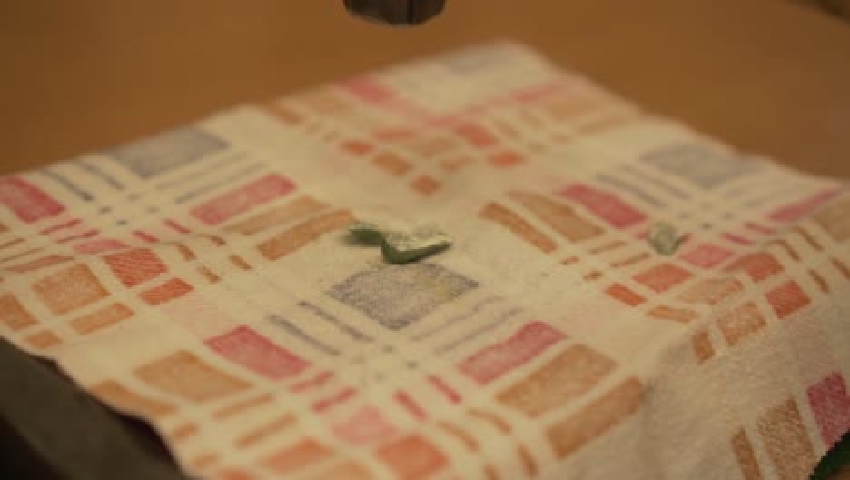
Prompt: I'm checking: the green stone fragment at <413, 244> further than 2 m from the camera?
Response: no

